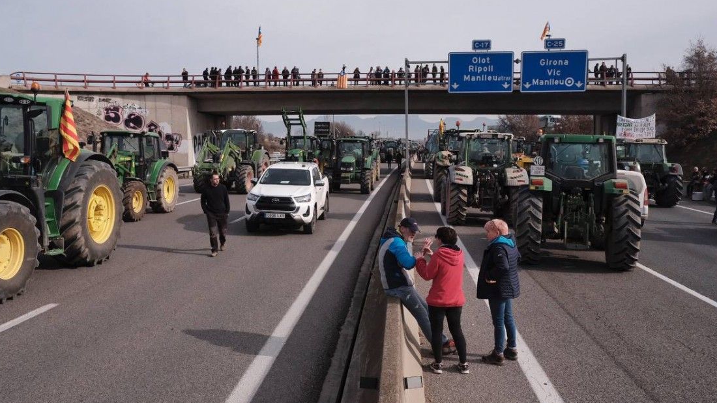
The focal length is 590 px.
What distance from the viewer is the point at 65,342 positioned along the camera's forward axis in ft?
20.5

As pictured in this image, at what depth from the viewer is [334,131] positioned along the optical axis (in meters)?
63.8

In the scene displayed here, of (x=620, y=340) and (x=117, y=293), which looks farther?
(x=117, y=293)

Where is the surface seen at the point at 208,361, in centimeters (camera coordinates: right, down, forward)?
(-148, 158, 582)

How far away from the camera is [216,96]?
41.6 metres

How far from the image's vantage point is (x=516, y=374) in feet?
18.8

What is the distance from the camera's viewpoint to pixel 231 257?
11.2 metres

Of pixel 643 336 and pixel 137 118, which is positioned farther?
pixel 137 118

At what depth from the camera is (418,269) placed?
5.81 meters

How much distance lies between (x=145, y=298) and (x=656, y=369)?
6282 millimetres

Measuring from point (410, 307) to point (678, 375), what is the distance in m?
2.63

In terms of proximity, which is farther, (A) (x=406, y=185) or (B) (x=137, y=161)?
(A) (x=406, y=185)

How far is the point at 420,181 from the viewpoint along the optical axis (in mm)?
33777

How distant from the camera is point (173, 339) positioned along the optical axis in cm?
642

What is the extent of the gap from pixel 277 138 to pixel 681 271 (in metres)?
40.2

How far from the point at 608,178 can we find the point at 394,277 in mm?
6984

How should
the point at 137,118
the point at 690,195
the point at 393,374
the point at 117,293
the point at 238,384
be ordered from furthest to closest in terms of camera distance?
the point at 137,118 → the point at 690,195 → the point at 117,293 → the point at 238,384 → the point at 393,374

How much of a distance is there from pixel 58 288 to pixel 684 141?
39458 millimetres

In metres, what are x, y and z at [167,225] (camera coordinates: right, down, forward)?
(-4.96, 0.63, 15.31)

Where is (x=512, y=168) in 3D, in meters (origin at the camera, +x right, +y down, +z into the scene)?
(4.12, -0.87, 15.82)

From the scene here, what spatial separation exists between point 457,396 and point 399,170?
38244 mm

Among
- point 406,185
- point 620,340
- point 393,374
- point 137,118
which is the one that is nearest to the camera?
point 393,374

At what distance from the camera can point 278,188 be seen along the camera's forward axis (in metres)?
14.3
